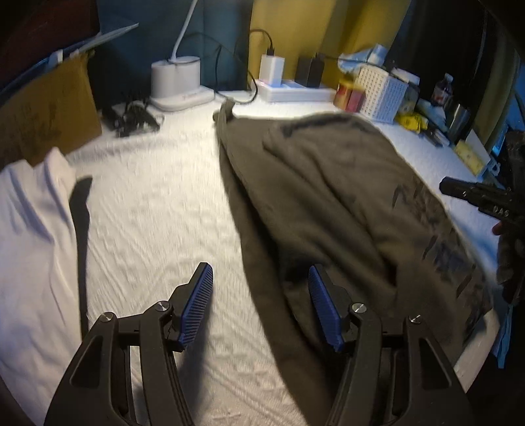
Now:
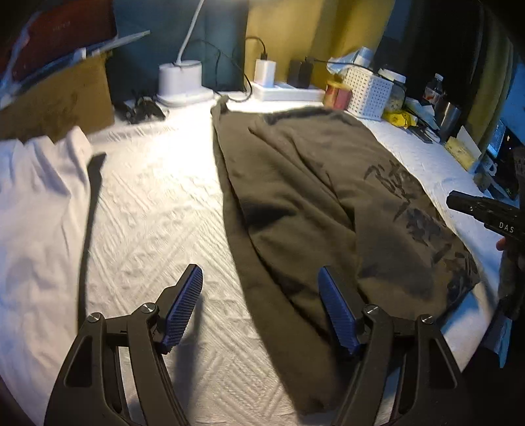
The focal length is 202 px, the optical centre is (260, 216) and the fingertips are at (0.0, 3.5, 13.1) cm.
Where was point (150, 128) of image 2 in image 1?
[142, 141]
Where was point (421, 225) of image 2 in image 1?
[446, 259]
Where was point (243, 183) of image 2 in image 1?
[266, 223]
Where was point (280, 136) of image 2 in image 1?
[300, 154]
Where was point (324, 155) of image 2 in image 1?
[350, 179]
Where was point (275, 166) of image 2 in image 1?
[300, 199]
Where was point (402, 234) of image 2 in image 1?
[433, 278]
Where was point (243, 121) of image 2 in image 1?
[255, 134]
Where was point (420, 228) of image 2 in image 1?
[446, 263]
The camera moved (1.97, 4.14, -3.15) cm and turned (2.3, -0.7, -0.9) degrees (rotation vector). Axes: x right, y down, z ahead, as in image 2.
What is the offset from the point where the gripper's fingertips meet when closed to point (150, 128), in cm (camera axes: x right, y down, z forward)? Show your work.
Match in image 1: (142, 141)
Lens distortion: too large to triangulate
Depth by eye ~ 22.8 cm
Right of the camera ~ -15.1 cm
Down from the camera ~ -12.2 cm
From the fingertips = (right, down, depth) - fingertips = (-15.1, -12.2, 22.8) - (0.0, 3.5, 13.1) = (-15.1, -15.7, 9.7) cm
Is that point where the fingertips would close? no
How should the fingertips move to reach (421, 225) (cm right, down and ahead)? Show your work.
Match in image 1: (446, 259)
Lens distortion: too large to triangulate
Depth by eye ~ 15.8 cm
Right of the camera ~ 16.4 cm
Down from the camera ~ 0.9 cm
From the fingertips = (right, down, depth) - fingertips = (16.4, 0.9, 15.8) - (0.0, 3.5, 13.1) = (16.4, -2.6, 2.7) cm
Is that point where the fingertips would close? no
